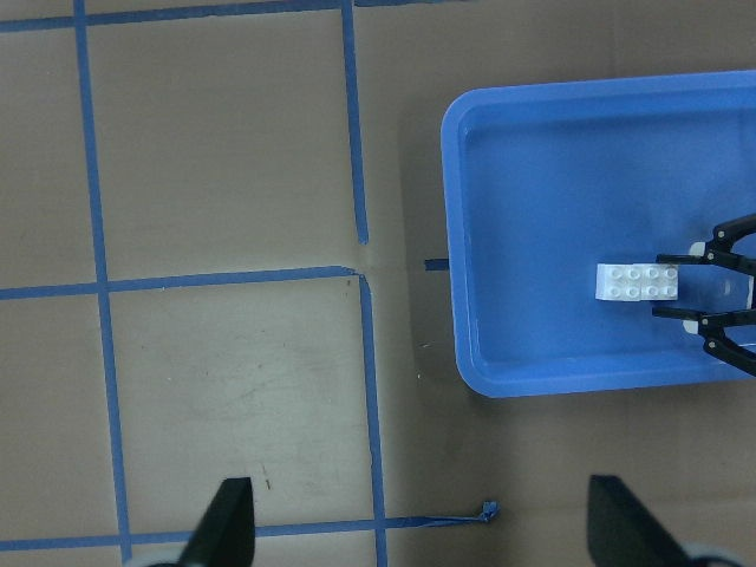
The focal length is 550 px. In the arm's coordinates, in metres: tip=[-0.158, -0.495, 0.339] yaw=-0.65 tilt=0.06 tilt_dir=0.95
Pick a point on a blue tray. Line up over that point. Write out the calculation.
Blue tray: pixel (571, 176)
Spot straight below the gripper: (395, 329)
Gap right in the image ≈ 0.161 m
Gap up in the image ≈ 0.139 m
Image right, in the arm's axes = (cos(yaw), sin(yaw)) = (cos(-0.65), sin(-0.65)) = (0.796, -0.605)
Image up, in the arm's axes = (-sin(yaw), cos(yaw)) = (0.605, 0.796)
Move = gap right × image right + gap up × image up = 0.161 × (0.796, -0.605) + 0.139 × (0.605, 0.796) = (0.212, 0.013) m
Goal = tip + move = (-0.158, -0.495) + (0.212, 0.013) = (0.054, -0.482) m
Length of the move = √(0.212² + 0.013²) = 0.212 m
Lined up before moving (within 0.02 m)? 0.212 ≥ 0.02, so no
